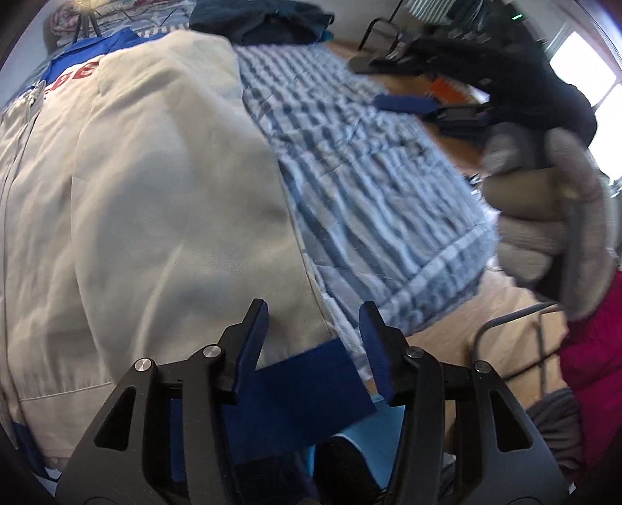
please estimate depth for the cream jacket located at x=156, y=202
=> 117 mm
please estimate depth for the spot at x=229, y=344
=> 81 mm
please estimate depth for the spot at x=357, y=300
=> 154 mm
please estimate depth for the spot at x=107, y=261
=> 98 mm
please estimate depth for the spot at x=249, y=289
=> 123 mm
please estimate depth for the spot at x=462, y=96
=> 1060 mm
